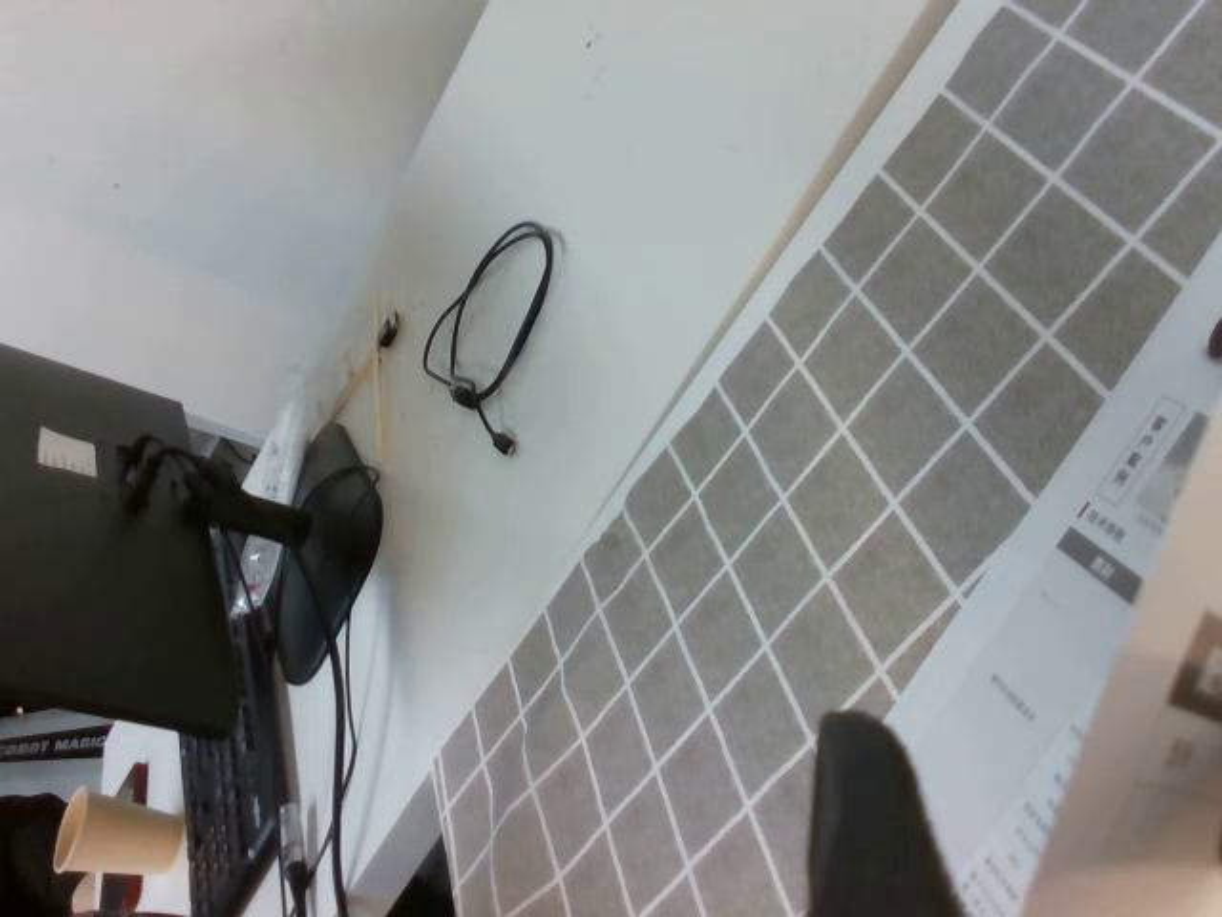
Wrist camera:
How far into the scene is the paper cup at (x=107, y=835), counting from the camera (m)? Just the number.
0.950
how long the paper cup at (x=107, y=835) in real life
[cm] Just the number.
9.7
